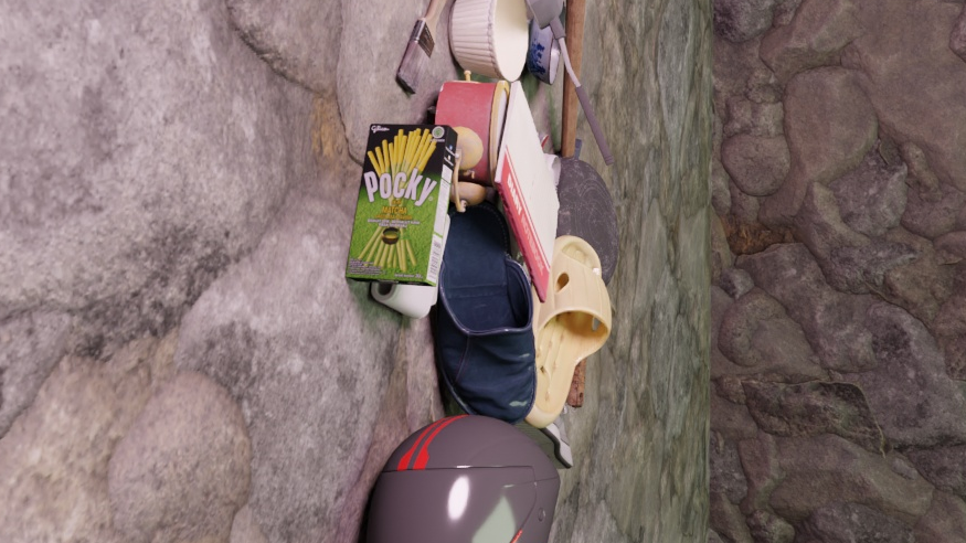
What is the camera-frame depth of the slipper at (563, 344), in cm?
123.2
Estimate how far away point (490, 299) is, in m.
1.055
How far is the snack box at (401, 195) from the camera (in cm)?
93.8
